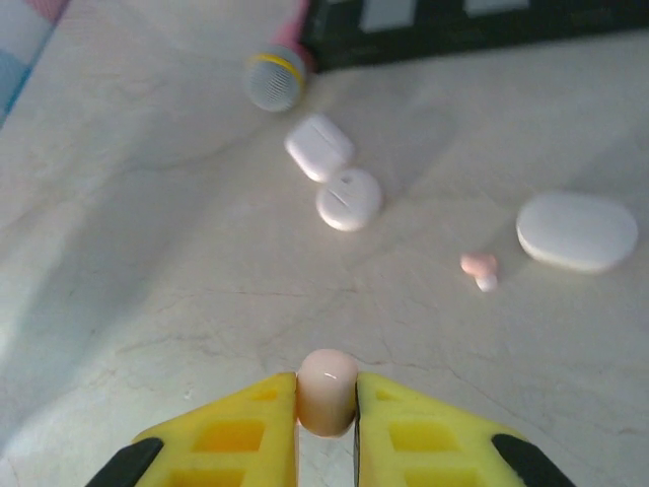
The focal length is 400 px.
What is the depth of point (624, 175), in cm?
24.7
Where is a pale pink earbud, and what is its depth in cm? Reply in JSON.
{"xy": [327, 389], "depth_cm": 8.5}
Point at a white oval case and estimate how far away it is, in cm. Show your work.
Location: (576, 231)
Edges: (570, 269), (583, 194)
Size in pixels = sqrt((583 - 570)^2 + (269 - 194)^2) = 76 px
Physical size: about 4.4 cm
Distance = focal length * physical size / size in pixels = 400 * 4.4 / 76 = 23.2 cm
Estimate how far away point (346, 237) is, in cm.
31.0
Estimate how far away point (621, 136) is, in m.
0.255
